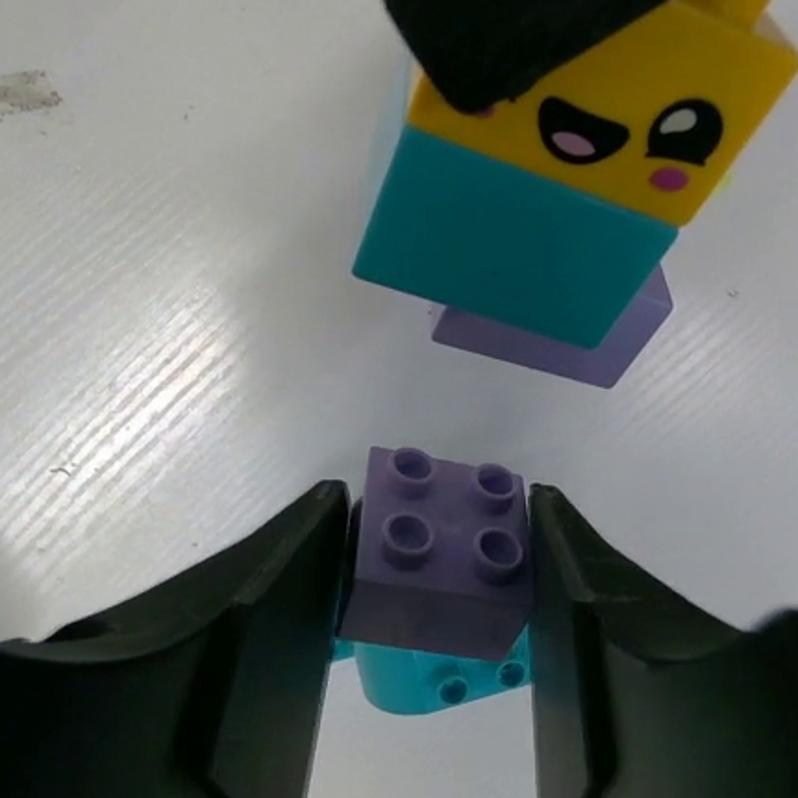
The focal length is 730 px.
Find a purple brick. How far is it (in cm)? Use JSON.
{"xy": [443, 567], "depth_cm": 13.4}
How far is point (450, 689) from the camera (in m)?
0.193
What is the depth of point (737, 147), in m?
0.071
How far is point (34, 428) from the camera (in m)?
0.214
